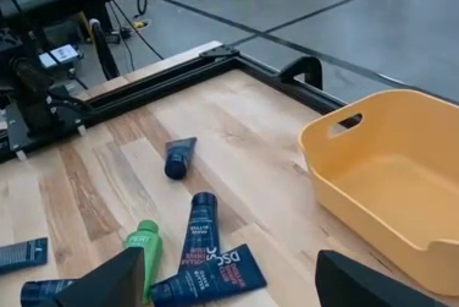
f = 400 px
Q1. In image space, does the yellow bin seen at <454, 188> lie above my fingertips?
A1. Yes.

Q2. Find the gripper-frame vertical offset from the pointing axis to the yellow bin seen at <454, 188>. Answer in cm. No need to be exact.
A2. Shift 8 cm down.

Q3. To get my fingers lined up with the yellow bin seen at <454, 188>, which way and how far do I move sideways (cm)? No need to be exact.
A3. It comes to 25 cm to the right.

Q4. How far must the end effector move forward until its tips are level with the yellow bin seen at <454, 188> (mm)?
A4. Something like 278 mm.

